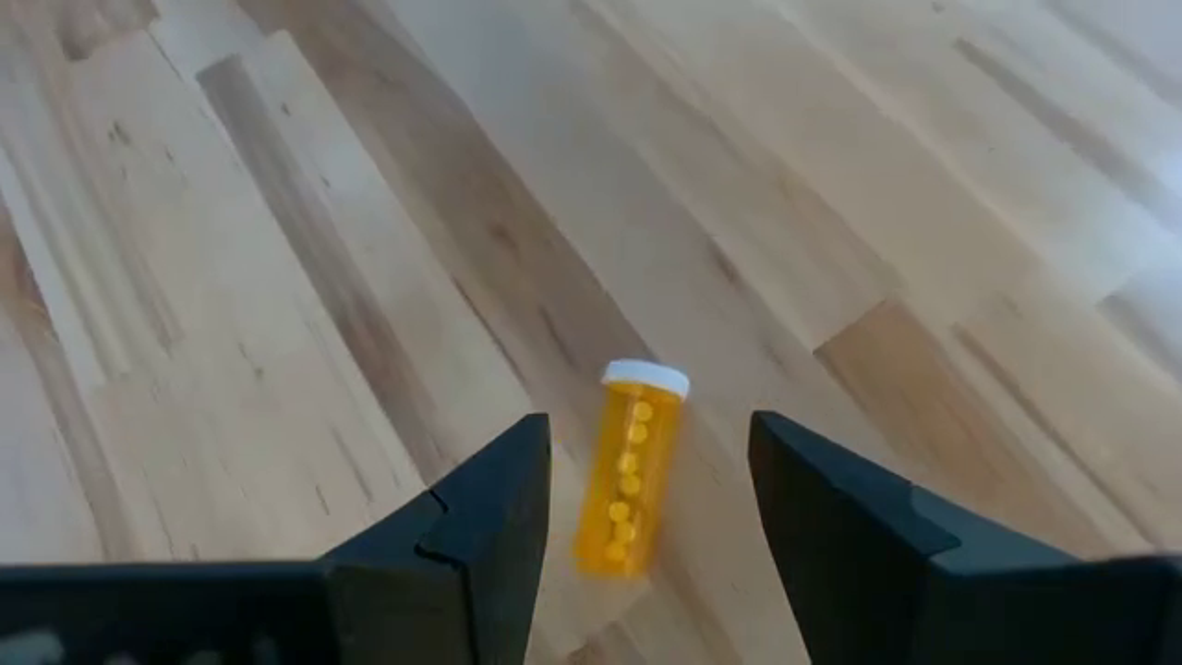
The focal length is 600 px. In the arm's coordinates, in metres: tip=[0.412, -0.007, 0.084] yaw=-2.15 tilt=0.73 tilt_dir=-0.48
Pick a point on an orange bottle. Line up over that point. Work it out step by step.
Orange bottle: pixel (630, 468)
Going straight down, the gripper lands at: (660, 487)
Error right in the image ≈ -0.009 m
Error up in the image ≈ 0.006 m
Image right, in the arm's axes = (cos(yaw), sin(yaw)) = (cos(-2.15), sin(-2.15)) = (-0.547, -0.837)
Image up, in the arm's axes = (-sin(yaw), cos(yaw)) = (0.837, -0.547)
Move = error right × image right + error up × image up = -0.009 × (-0.547, -0.837) + 0.006 × (0.837, -0.547) = (0.010, 0.004) m
Goal = tip + move = (0.412, -0.007) + (0.010, 0.004) = (0.422, -0.003) m
Distance to move = √(0.010² + 0.004²) = 0.011 m
Lined up to begin with (within 0.02 m)? 0.011 < 0.02, so yes
